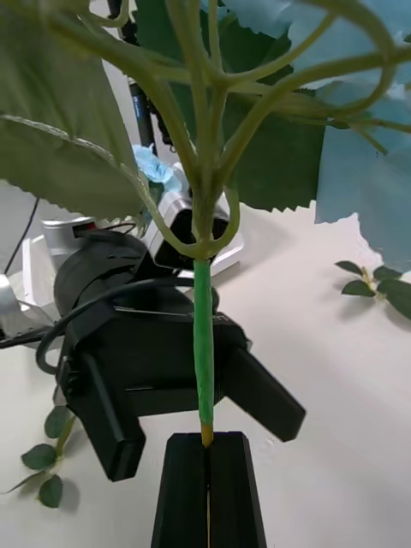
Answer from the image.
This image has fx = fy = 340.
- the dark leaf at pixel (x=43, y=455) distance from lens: 17 in.
